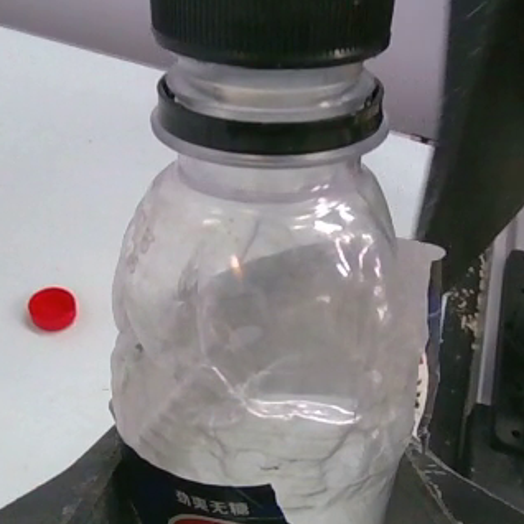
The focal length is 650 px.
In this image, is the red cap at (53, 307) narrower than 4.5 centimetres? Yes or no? Yes.
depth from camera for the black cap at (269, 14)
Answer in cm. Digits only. 7.2
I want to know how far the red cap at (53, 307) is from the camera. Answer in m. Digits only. 0.443
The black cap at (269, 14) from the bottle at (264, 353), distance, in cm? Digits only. 4.2
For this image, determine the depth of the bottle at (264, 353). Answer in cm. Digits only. 8.9
